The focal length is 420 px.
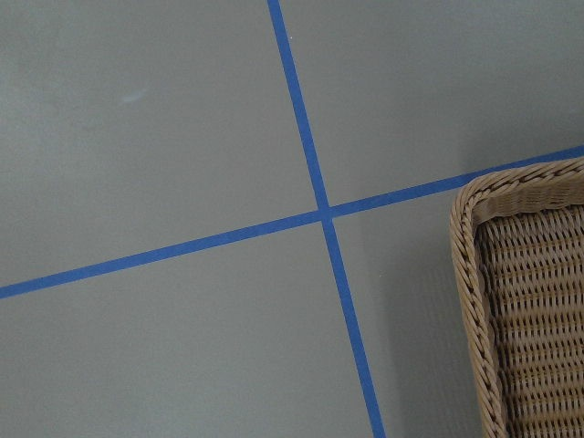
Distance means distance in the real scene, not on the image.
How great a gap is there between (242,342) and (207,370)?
0.04m

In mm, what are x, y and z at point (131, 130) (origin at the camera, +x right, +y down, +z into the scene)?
(-151, -85, 400)

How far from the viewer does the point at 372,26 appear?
392 millimetres

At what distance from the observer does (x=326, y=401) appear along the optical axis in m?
0.38

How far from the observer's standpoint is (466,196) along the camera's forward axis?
31.8 cm

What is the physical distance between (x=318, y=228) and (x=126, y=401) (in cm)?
23.7

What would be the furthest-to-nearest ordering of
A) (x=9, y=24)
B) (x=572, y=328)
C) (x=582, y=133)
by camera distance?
(x=9, y=24) > (x=582, y=133) > (x=572, y=328)

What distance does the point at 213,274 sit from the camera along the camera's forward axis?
390 mm

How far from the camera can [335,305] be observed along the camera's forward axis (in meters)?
0.38

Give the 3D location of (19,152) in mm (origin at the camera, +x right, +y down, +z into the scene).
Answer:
(-261, -65, 404)

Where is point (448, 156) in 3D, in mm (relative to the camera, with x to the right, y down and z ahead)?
(142, -58, 384)

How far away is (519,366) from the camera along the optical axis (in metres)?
0.35

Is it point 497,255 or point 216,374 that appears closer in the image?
point 497,255

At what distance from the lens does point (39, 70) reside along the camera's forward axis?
0.41 m

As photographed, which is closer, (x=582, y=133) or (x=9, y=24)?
(x=582, y=133)

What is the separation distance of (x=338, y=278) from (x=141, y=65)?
27.3 centimetres

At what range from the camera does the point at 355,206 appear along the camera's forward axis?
1.266ft

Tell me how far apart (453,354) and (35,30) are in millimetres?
496

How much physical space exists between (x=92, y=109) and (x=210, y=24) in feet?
0.45

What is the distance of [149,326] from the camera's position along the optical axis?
15.38 inches

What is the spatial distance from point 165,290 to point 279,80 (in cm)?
22.2

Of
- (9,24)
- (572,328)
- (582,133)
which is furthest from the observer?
(9,24)
